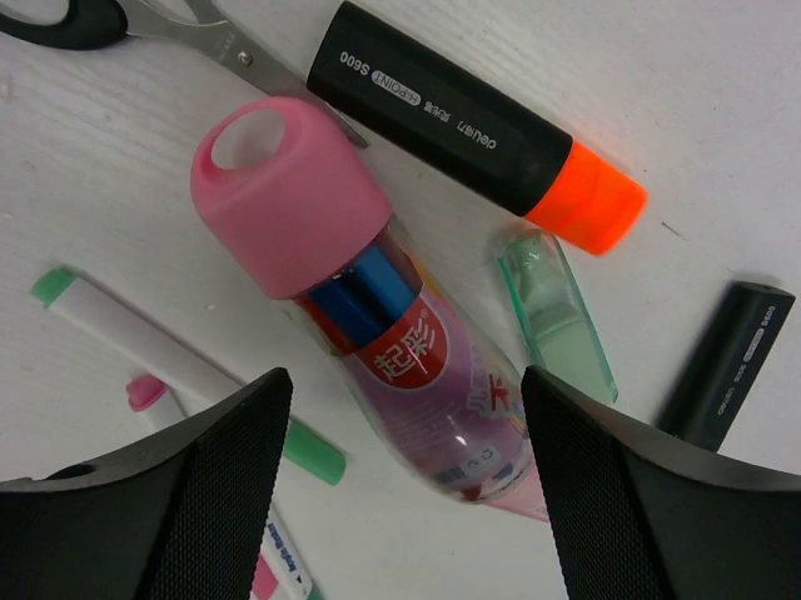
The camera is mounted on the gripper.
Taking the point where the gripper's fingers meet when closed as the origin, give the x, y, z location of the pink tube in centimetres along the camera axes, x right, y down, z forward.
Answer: [-0.7, -1.7, -2.6]
